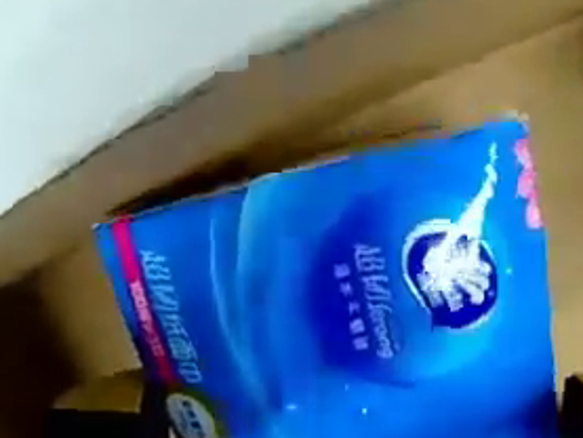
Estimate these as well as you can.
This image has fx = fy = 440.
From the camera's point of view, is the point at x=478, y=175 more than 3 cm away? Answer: Yes.
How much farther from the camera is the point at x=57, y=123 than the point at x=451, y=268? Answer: 7.4 cm.
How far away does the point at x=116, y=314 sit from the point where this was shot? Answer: 15.4 cm.
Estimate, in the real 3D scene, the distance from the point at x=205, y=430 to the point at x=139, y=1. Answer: 13.6 cm.
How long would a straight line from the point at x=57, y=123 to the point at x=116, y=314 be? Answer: 7.4 cm.
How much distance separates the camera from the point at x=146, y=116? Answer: 14.3 cm.
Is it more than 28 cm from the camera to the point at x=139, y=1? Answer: No.
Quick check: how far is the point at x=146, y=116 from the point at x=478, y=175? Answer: 11.2 cm.
